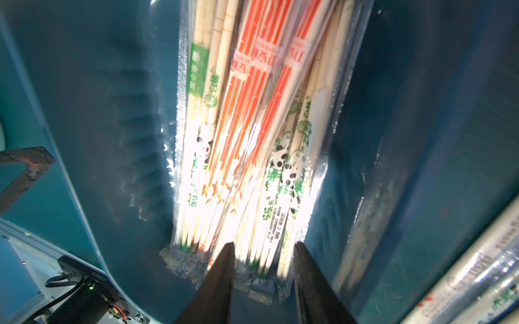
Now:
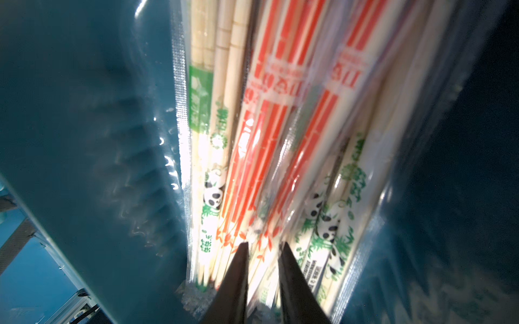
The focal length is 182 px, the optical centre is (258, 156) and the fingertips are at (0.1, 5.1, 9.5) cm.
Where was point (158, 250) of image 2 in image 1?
[143, 213]
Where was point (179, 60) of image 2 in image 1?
[184, 40]
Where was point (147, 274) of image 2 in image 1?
[134, 232]
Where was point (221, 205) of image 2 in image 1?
[209, 158]
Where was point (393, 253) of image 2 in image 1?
[334, 192]
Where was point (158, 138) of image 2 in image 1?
[156, 107]
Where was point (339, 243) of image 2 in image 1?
[296, 185]
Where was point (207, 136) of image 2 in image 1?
[202, 97]
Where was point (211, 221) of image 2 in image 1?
[199, 175]
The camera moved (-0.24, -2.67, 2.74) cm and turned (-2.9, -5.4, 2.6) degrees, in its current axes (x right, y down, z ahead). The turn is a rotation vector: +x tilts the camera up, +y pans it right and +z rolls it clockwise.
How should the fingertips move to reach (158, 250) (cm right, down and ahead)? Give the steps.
Match in image 1: (143, 213)
Lens distortion: small
Corrected for the turn = (143, 213) rotated by (2.9, 5.4, -2.6) degrees = (169, 205)
Disparity in y = 205 - 250 = -45 px
Pixels from centre = 205 - 156 = 49 px
Depth = (focal length · move down - pixels from centre · move ahead) / disparity = (182 · (-2.67) - 49 · 2.74) / (-45) = (-485.94 - 134.26) / (-45) = -620.2 / (-45) = 13.8 cm
Right of the camera ≈ -7.6 cm
Down from the camera ≈ 6.7 cm
From the fingertips = (right, down, depth) - fingertips = (-7.6, 6.7, 13.8) - (0.1, 5.1, 9.5) = (-7.7, 1.6, 4.3) cm
Would closing now pinch that exact spot? no
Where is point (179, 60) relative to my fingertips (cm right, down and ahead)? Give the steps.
Match in image 1: (184, 40)
Lens distortion: small, but non-square pixels can throw off triangulation
Depth ≈ 8.0 cm
Right of the camera ≈ -3.5 cm
Down from the camera ≈ -4.0 cm
From the fingertips = (right, down, depth) - fingertips = (-3.5, -4.0, 8.0) - (0.1, 5.1, 9.5) = (-3.6, -9.1, -1.5) cm
Would closing now pinch that exact spot? no
